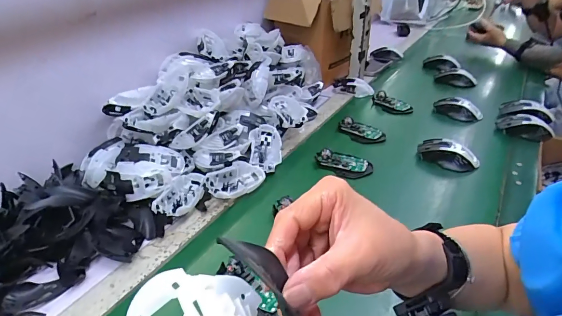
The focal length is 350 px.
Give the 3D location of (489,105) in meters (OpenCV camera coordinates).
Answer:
(0.639, -0.161, 1.077)

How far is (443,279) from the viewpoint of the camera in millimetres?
275

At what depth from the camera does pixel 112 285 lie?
494mm

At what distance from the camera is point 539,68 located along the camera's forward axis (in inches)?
41.99

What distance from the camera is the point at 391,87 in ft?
3.31

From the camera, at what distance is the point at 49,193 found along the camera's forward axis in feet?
1.86

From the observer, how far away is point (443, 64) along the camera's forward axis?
3.582 feet

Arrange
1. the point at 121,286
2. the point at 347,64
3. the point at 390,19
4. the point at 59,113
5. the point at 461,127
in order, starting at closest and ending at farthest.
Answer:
the point at 121,286
the point at 59,113
the point at 461,127
the point at 347,64
the point at 390,19

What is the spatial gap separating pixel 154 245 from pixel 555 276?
49.9cm

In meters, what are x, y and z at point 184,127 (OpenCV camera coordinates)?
(-0.182, -0.057, 0.664)

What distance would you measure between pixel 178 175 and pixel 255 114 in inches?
9.29

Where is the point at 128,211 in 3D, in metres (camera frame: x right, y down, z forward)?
(-0.253, 0.090, 0.587)

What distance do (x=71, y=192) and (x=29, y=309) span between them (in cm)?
18.2

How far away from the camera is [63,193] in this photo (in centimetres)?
56.5

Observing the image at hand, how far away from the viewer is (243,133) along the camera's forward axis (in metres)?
0.72

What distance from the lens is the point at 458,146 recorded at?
0.69m

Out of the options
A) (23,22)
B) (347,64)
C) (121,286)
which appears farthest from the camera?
(347,64)

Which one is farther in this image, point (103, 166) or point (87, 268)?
point (103, 166)

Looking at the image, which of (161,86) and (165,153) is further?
(161,86)

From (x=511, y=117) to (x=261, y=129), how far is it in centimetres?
55.4

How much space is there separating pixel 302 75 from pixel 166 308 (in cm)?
77.1

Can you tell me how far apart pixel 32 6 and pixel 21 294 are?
45.2 cm

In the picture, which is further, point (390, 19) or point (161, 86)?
point (390, 19)
